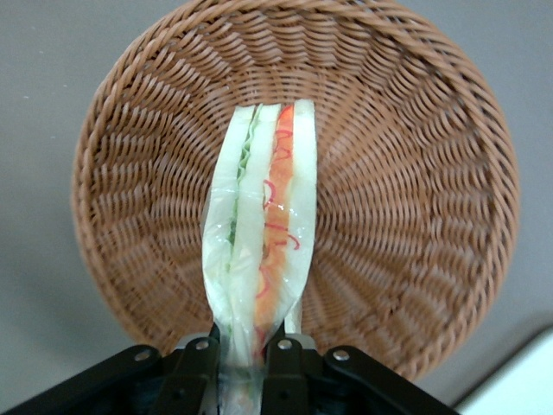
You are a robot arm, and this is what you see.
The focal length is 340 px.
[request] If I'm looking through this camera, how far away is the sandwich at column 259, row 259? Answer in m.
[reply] Around 0.143 m.
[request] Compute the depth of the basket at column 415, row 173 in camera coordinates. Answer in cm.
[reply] Around 24.6 cm.
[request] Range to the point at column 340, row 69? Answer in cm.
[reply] Around 23.3 cm.
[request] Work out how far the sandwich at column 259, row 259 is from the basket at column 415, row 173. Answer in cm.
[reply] Around 15.7 cm.
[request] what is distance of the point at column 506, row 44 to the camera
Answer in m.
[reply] Around 0.232 m.
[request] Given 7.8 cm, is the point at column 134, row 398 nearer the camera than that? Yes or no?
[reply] No.
